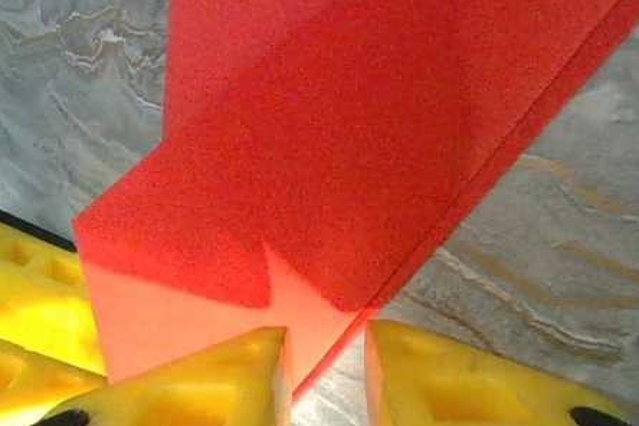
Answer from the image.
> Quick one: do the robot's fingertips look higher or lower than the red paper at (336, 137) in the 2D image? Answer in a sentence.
The robot's fingertips are lower in the 2D image.
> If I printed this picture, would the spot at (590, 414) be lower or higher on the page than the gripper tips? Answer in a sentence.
The spot at (590, 414) is lower in the picture.
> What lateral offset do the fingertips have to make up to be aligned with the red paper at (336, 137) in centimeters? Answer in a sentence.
Lining my fingers up with the red paper at (336, 137) takes a sideways move of 0.1 centimetres to the right.
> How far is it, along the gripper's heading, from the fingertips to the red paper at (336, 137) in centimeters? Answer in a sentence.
The red paper at (336, 137) lies ahead of the gripper tips, along the gripper axis, by 1.3 centimetres.
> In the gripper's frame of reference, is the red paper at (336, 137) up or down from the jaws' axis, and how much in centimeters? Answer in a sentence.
The up/down offset of the red paper at (336, 137) from the tool axis, in the tool frame, is 3.3 centimetres up.
